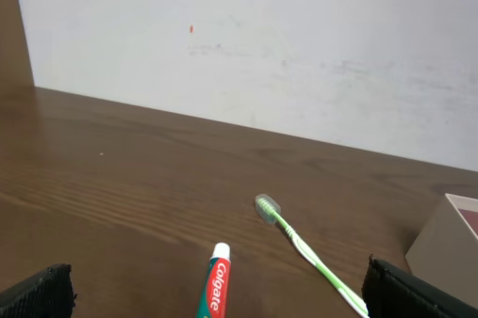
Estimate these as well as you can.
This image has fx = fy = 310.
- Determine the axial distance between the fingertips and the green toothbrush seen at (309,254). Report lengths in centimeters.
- ~18.1 centimeters
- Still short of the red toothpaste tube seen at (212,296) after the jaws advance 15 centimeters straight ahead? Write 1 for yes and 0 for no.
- 0
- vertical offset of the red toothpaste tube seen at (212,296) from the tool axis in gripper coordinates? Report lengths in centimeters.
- 13.7 centimeters down
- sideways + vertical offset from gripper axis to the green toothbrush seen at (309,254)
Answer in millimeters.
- 103 millimeters to the right / 151 millimeters down
